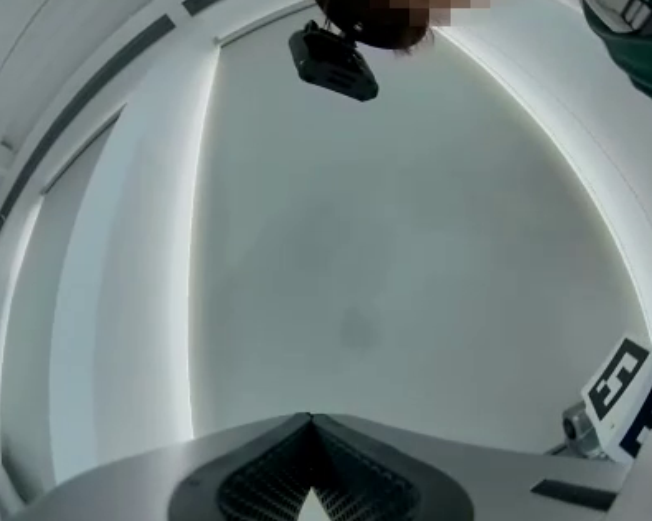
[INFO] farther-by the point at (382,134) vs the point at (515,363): 0.196 m
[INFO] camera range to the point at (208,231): 0.481 m
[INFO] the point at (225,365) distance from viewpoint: 0.358 m
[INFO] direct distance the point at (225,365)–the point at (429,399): 0.308 m
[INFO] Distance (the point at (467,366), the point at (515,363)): 0.062 m
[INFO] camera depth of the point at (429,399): 0.265 m
